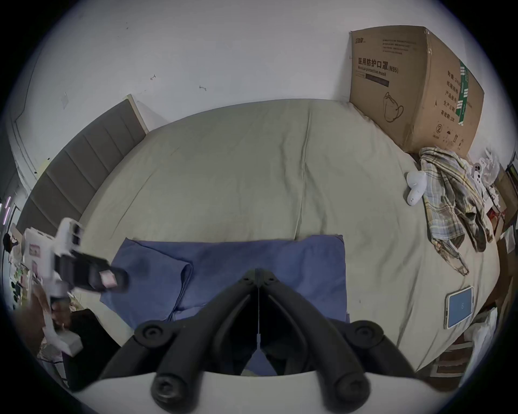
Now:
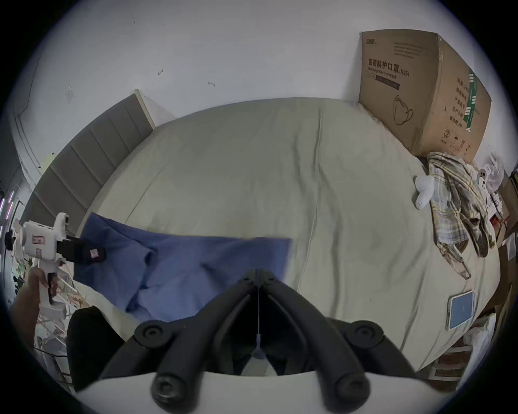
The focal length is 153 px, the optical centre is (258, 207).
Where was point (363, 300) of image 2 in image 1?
[353, 301]
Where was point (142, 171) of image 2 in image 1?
[134, 176]
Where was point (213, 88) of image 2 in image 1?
[204, 92]
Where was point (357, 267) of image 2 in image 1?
[345, 267]
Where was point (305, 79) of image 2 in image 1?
[295, 81]
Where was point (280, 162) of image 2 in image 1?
[267, 163]
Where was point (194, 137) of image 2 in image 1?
[185, 142]
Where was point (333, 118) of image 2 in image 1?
[322, 118]
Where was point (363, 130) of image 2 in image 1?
[352, 129]
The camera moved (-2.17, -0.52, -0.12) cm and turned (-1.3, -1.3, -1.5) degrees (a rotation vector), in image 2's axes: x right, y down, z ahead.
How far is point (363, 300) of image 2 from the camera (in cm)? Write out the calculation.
Same point in image 1: (353, 301)
Lens distortion: too large to triangulate
Estimated depth ≈ 16.3 cm
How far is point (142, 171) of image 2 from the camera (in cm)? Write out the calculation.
Same point in image 1: (134, 176)
Lens distortion: too large to triangulate
Estimated depth ≈ 49.5 cm
